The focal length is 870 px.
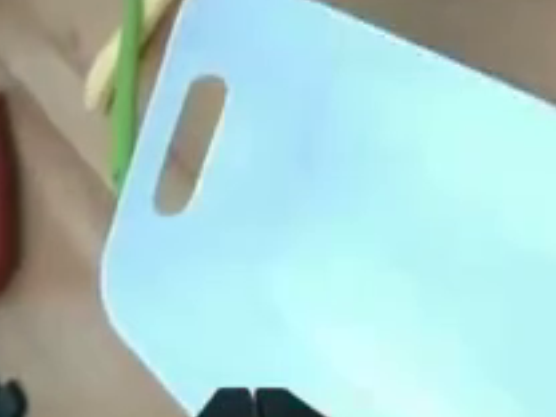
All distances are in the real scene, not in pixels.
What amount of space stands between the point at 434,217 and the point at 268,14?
9.1 cm

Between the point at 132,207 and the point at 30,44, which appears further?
the point at 30,44

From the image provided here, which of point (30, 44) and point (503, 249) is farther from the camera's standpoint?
point (30, 44)

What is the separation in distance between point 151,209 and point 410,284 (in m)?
0.101

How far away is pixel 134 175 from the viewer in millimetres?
329

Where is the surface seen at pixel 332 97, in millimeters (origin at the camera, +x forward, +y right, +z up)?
(349, 20, 42)

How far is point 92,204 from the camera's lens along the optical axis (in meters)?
0.505

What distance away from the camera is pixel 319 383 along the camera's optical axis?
33.5 cm

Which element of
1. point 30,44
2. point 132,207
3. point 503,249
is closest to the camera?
point 503,249

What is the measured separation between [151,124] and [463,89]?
0.119 meters

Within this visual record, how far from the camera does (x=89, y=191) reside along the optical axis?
50.8cm

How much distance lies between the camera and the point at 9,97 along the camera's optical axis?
0.597 meters

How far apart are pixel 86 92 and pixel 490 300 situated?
0.294 m

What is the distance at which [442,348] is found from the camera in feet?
1.022

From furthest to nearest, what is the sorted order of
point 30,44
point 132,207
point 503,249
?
point 30,44
point 132,207
point 503,249

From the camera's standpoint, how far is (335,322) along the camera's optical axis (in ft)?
1.143

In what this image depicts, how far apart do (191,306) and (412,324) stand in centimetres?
8.8

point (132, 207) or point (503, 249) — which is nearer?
point (503, 249)

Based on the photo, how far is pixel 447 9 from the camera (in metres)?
0.329

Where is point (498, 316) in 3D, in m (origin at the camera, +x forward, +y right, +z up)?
(0.297, 0.072, -0.036)

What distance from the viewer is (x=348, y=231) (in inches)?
13.57

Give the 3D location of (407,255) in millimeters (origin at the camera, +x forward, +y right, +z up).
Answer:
(324, 46, -18)

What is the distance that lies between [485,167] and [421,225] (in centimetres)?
3.2
